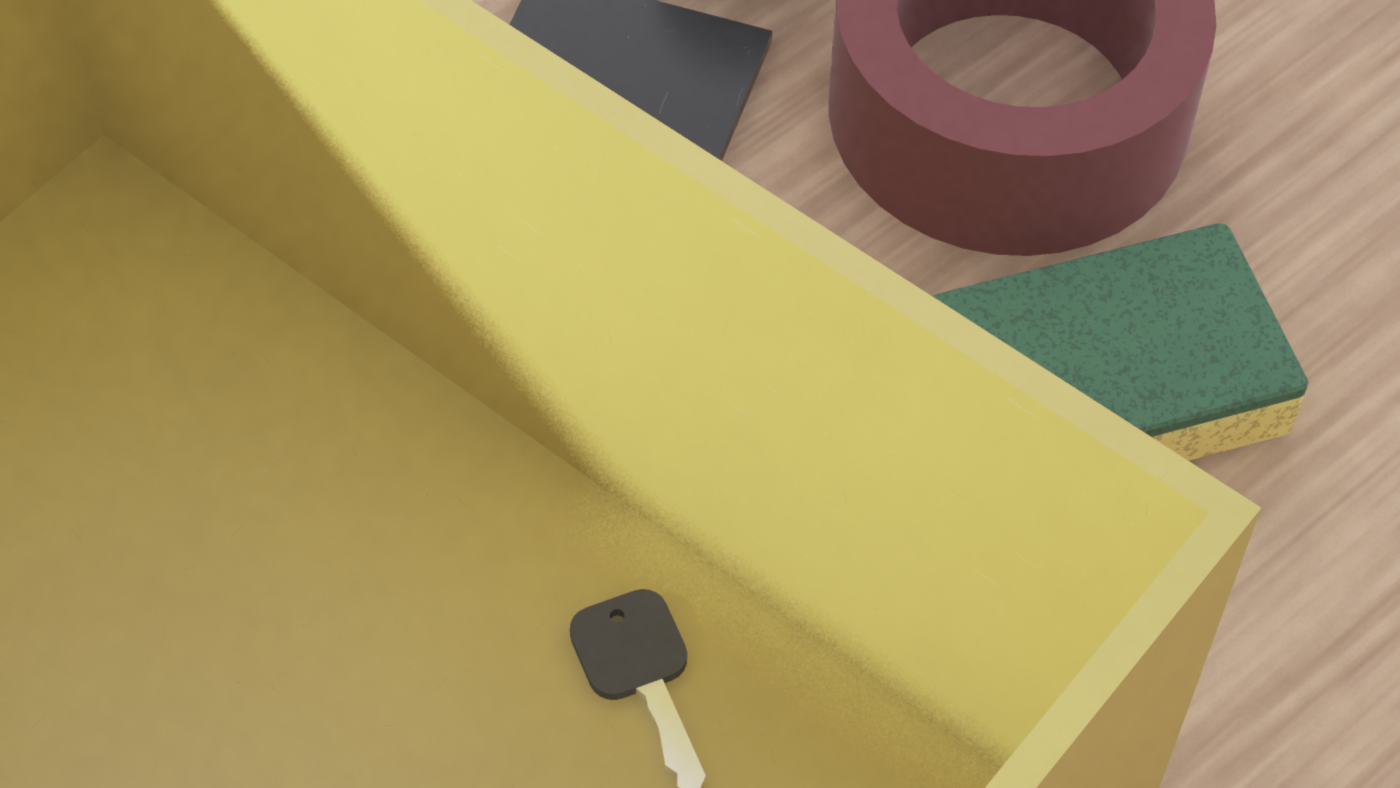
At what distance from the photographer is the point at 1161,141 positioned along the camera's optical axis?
77.1 centimetres

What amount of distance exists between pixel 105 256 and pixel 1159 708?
356mm

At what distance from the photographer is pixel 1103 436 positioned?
1.831ft

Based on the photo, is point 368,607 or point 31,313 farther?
point 31,313

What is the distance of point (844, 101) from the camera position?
79.1 cm

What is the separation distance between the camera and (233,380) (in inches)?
30.04

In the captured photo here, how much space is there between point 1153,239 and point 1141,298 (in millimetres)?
22

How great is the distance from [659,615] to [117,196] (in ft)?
0.71

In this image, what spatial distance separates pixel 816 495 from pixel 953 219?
152 mm

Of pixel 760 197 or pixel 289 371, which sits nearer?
pixel 760 197

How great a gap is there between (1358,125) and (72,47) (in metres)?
0.39

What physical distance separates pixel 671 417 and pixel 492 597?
81 mm

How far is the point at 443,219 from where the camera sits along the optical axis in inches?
27.31

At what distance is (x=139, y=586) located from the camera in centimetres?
72.7

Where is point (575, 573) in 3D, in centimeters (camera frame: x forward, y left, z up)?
(73.0, 3.4, -4.9)

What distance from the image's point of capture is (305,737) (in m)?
0.70

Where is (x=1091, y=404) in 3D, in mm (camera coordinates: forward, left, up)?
(562, -82, -2)

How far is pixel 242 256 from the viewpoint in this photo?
787mm

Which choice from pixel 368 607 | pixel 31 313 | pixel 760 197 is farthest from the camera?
pixel 31 313

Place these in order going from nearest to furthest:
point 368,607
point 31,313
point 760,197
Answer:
point 760,197, point 368,607, point 31,313

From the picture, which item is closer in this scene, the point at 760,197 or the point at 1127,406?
the point at 760,197

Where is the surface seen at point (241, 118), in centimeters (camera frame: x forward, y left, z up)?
(73.5, 12.6, 7.6)

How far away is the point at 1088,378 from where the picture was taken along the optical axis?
2.421 feet
